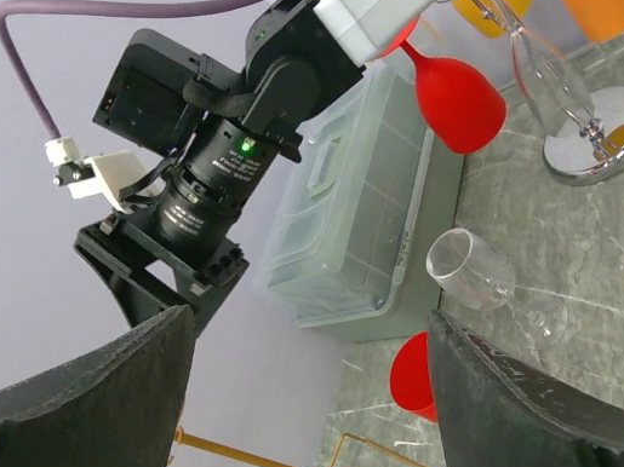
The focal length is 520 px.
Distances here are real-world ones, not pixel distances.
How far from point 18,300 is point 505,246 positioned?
63.1 centimetres

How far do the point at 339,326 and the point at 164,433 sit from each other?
672mm

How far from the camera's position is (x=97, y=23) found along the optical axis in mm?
769

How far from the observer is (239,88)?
13.97 inches

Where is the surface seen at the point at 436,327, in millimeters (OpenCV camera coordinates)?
(33, 25, 135)

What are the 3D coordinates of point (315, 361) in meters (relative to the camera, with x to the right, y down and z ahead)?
(0.006, 0.209, 0.848)

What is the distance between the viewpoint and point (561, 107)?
66.0cm

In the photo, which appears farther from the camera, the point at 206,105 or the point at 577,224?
the point at 577,224

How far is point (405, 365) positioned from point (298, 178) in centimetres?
40.6

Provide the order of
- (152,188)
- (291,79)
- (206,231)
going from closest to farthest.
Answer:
(291,79) < (206,231) < (152,188)

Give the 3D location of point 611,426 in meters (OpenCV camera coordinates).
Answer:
(0.040, 0.026, 0.067)

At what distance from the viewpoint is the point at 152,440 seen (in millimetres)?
114

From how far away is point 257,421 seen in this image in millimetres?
769

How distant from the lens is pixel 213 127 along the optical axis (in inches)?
14.21

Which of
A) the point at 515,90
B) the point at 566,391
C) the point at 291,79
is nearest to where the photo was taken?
the point at 566,391

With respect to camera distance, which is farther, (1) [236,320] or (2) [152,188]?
(1) [236,320]

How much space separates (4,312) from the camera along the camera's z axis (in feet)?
2.048

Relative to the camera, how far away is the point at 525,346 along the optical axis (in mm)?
611

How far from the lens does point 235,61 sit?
34.89 inches

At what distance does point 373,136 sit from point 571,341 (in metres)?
0.379

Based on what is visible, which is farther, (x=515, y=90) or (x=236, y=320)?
(x=515, y=90)

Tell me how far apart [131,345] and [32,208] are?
25.30 inches

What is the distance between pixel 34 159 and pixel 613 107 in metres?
0.760
